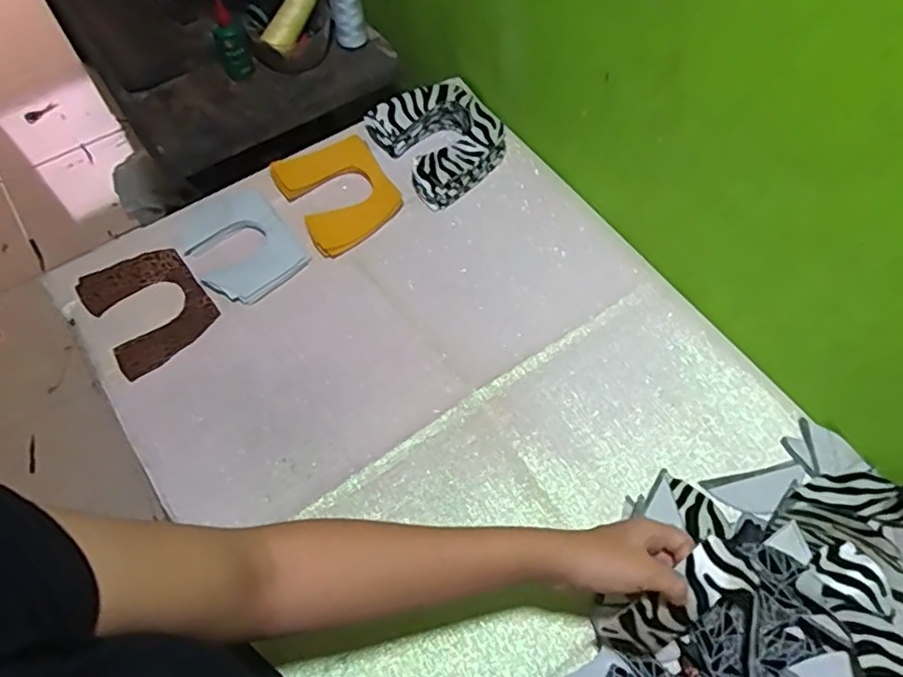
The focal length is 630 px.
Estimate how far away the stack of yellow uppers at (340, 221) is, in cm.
80.2
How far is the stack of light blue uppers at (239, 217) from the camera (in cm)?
76.5
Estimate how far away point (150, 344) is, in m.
0.736
